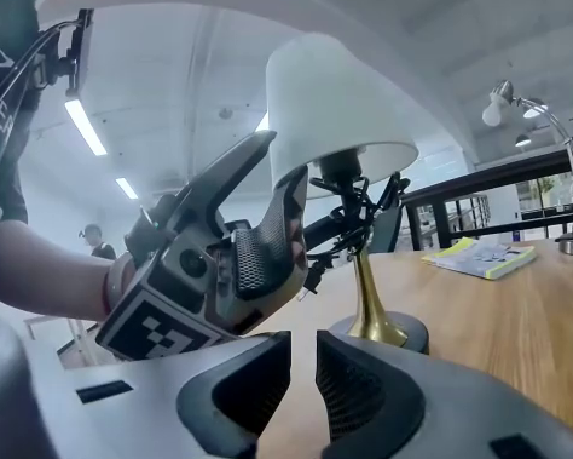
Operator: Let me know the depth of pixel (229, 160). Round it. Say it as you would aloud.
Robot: twelve centimetres
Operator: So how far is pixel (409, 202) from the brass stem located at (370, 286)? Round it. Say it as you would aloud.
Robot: eighty-four centimetres
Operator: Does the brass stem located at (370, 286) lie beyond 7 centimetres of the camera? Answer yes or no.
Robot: yes
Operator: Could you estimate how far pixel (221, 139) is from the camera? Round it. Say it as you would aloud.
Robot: three hundred ninety-seven centimetres
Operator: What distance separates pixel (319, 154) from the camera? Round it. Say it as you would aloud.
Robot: thirteen centimetres
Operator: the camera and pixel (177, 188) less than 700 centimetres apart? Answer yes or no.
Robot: yes
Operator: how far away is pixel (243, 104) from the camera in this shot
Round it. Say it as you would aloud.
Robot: three hundred fourteen centimetres
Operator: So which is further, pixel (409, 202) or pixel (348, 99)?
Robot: pixel (409, 202)
